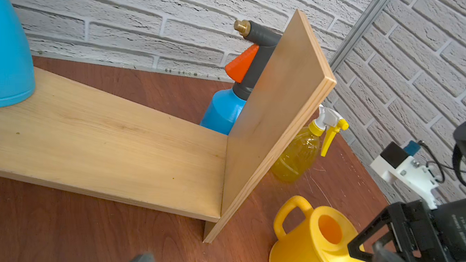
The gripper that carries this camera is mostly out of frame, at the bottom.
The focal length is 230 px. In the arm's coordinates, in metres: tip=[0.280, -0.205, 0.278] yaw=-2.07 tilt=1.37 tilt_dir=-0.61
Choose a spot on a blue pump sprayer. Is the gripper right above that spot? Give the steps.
Blue pump sprayer: pixel (226, 110)
Where the gripper would land: below the image
Offset right in the image ≈ 0.005 m
Offset up in the image ≈ 0.296 m
Image right, in the arm's axes = (cos(yaw), sin(yaw)) = (cos(-2.07), sin(-2.07)) = (-0.479, -0.878)
Image up, in the arm's axes = (-sin(yaw), cos(yaw)) = (0.878, -0.479)
Move = offset right × image right + offset up × image up = 0.005 × (-0.479, -0.878) + 0.296 × (0.878, -0.479) = (0.257, -0.146) m
Target = tip + move = (0.280, -0.205) + (0.257, -0.146) = (0.537, -0.351) m
Distance to move = √(0.257² + (-0.146)²) = 0.296 m
Lined up (within 0.02 m)? 0.296 ≥ 0.02, so no
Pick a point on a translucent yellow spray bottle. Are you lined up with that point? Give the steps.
Translucent yellow spray bottle: pixel (298, 153)
Where the gripper would land: below the image
Offset right in the image ≈ 0.168 m
Offset up in the image ≈ 0.291 m
Image right, in the arm's axes = (cos(yaw), sin(yaw)) = (cos(-2.07), sin(-2.07)) = (-0.479, -0.878)
Image up, in the arm's axes = (-sin(yaw), cos(yaw)) = (0.878, -0.479)
Move = offset right × image right + offset up × image up = 0.168 × (-0.479, -0.878) + 0.291 × (0.878, -0.479) = (0.175, -0.287) m
Target = tip + move = (0.280, -0.205) + (0.175, -0.287) = (0.455, -0.492) m
Distance to move = √(0.175² + (-0.287)²) = 0.336 m
Lined up (within 0.02 m)? 0.336 ≥ 0.02, so no
